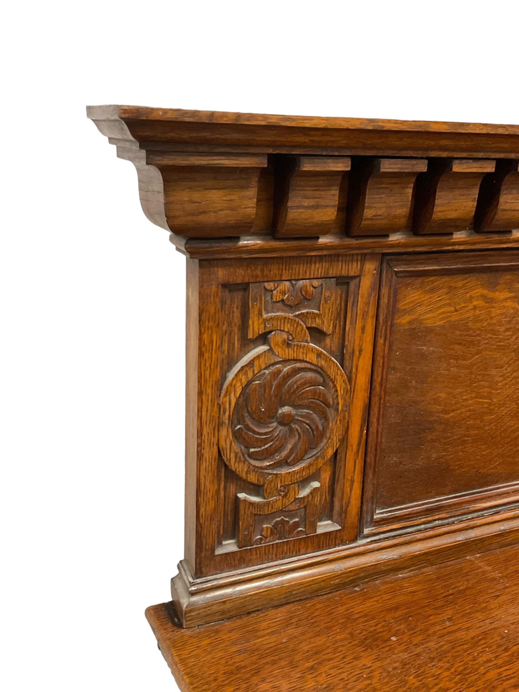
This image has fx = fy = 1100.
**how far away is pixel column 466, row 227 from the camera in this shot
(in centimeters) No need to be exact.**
About 100 cm from the camera.

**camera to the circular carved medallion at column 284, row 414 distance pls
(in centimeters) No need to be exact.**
That's 97 cm.

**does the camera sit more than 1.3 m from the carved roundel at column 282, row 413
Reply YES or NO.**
NO

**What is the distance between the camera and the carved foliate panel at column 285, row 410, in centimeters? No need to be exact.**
Estimated at 97 cm.

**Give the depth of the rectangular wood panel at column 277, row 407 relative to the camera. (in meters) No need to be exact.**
0.97 m, roughly.

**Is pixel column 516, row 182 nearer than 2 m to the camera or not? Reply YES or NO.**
YES

